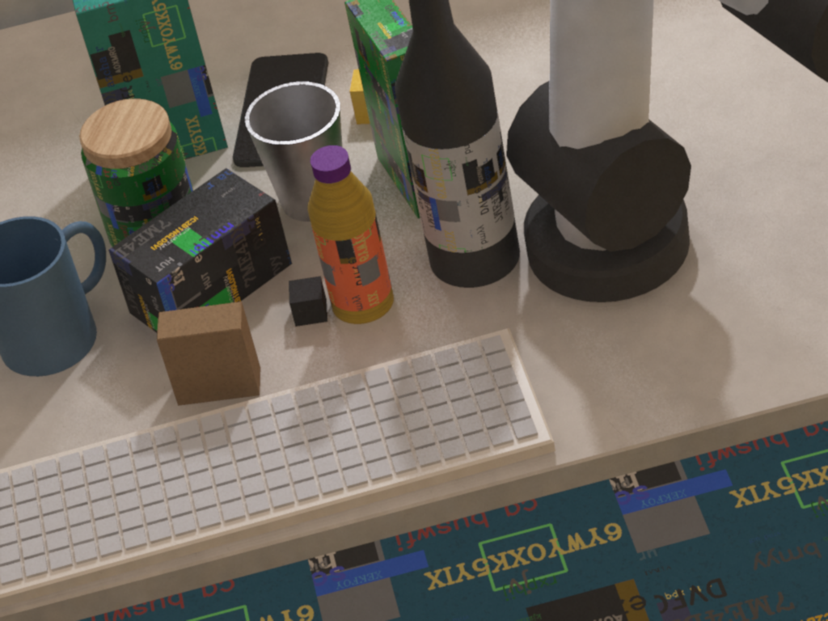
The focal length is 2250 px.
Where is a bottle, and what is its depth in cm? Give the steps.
Pixel: (348, 239)
Opposite edges: (315, 242), (379, 227)
Apparent span = sqrt((379 - 315)^2 + (242 - 227)^2) = 66 px
Real span ≈ 5.2 cm
Depth = focal length * real span / apparent span = 2250 * 5.2 / 66 = 177.3 cm
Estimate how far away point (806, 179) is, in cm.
187.5
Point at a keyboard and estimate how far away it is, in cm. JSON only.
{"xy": [266, 465], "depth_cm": 171.3}
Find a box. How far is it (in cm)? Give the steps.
Pixel: (209, 353)
Opposite edges: (163, 359), (255, 347)
Apparent span = sqrt((255 - 163)^2 + (359 - 347)^2) = 93 px
Real span ≈ 7.2 cm
Depth = focal length * real span / apparent span = 2250 * 7.2 / 93 = 174.2 cm
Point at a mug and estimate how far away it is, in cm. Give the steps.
Pixel: (48, 300)
Opposite edges: (53, 222), (53, 373)
Apparent span = 373 - 222 = 151 px
Real span ≈ 12.4 cm
Depth = focal length * real span / apparent span = 2250 * 12.4 / 151 = 184.8 cm
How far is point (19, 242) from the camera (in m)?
1.846
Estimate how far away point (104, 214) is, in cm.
190.2
